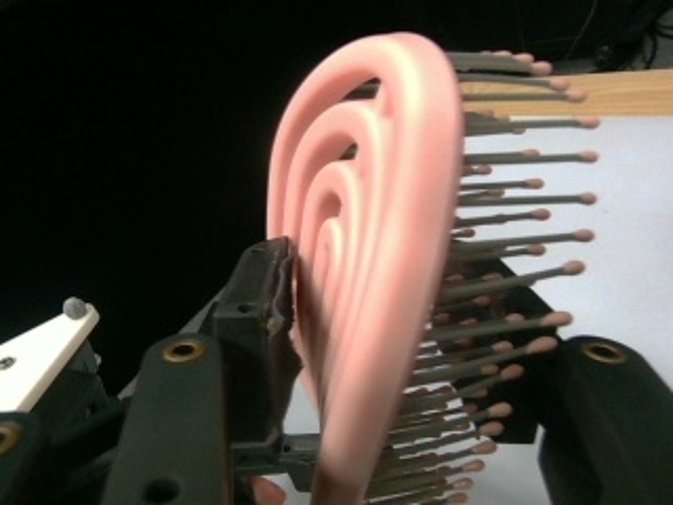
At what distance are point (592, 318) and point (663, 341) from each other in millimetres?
37

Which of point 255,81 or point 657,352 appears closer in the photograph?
point 657,352

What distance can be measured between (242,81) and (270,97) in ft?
0.28

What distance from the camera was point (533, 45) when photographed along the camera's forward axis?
1359mm

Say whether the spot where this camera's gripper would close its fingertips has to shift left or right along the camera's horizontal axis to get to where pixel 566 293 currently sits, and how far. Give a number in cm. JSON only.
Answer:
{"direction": "right", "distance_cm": 14.3}

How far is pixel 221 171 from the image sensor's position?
3.664ft

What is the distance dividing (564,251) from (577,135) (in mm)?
130

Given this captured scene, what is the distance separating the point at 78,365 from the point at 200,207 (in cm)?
99.7

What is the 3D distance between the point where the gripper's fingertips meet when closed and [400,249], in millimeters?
46

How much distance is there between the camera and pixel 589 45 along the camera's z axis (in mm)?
1324

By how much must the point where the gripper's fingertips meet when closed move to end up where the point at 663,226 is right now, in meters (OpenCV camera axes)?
(0.206, -0.023, 0.189)

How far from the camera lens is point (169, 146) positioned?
3.320 feet

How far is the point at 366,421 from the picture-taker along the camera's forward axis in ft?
0.25

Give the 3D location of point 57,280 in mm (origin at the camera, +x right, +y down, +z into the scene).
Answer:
(-570, 58, 909)

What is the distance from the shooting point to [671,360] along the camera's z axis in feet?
0.81

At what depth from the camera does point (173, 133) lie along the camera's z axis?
1.01 meters

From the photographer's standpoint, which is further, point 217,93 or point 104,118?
point 217,93

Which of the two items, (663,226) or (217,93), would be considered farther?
(217,93)

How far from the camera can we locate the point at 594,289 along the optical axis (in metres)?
0.29

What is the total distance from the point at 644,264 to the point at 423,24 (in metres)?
1.32

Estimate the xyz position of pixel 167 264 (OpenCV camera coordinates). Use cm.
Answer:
(-40.3, 2.7, 107.2)

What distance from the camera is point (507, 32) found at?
4.433ft

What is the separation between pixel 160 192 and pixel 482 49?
1.04 metres

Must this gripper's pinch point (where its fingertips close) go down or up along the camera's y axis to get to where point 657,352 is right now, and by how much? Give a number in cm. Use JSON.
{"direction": "down", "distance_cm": 4.7}

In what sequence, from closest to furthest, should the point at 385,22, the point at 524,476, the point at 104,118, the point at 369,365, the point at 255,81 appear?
1. the point at 369,365
2. the point at 524,476
3. the point at 104,118
4. the point at 255,81
5. the point at 385,22

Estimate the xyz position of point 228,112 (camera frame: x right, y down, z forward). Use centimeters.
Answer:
(-26.2, -33.8, 109.2)

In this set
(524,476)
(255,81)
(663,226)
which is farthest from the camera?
(255,81)
